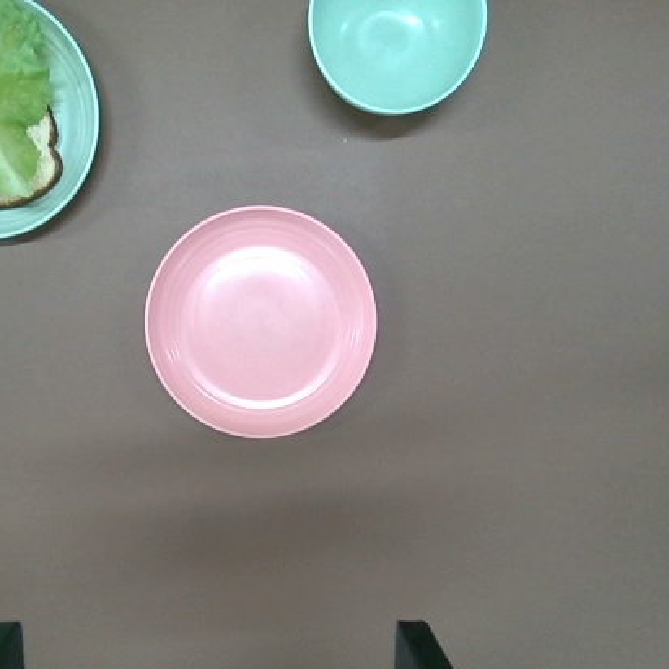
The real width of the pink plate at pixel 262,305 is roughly 19.7 centimetres.
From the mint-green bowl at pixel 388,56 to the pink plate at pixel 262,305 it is 22.9 centimetres.
